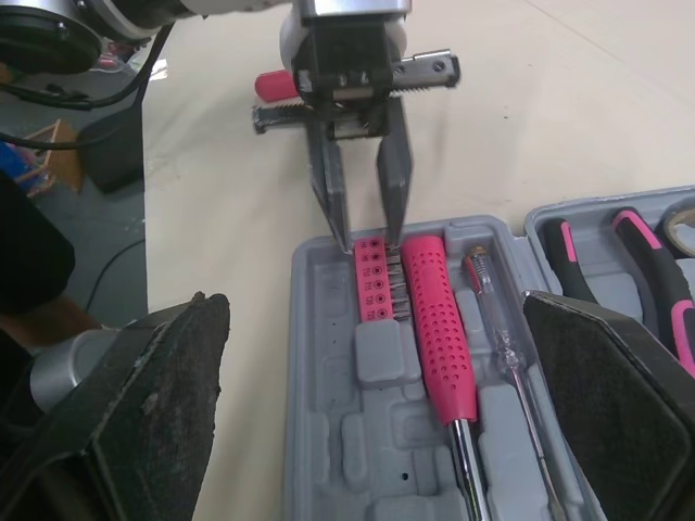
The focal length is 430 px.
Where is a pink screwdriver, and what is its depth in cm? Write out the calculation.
Location: (445, 355)
Endpoints: (426, 384), (474, 374)
Apparent span = √((474 − 426)² + (384 − 374)²) = 49 px
True span ≈ 2.2 cm
Distance from the camera = focal length × true span ÷ apparent span = 430 × 2.2 ÷ 49 = 19.3 cm
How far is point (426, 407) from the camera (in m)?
0.195
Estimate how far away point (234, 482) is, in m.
0.193
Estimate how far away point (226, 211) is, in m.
0.313
